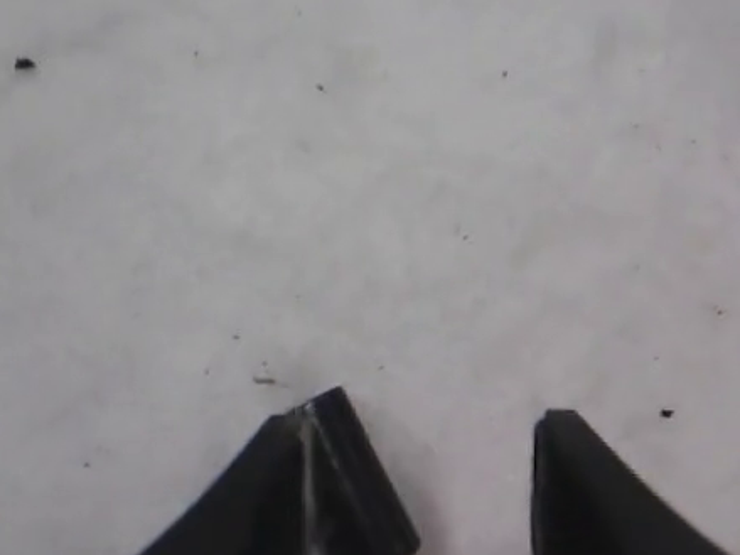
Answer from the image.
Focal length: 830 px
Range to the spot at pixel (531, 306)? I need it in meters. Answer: Around 0.159 m.
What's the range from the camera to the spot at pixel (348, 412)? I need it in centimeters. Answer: Roughly 14.0 cm from the viewpoint.
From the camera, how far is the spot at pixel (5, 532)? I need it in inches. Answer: 5.8 in from the camera.
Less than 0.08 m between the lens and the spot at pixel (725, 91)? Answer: No
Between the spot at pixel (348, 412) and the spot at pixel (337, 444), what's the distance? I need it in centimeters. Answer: My estimate is 0.6 cm.
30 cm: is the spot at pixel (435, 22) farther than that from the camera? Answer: No
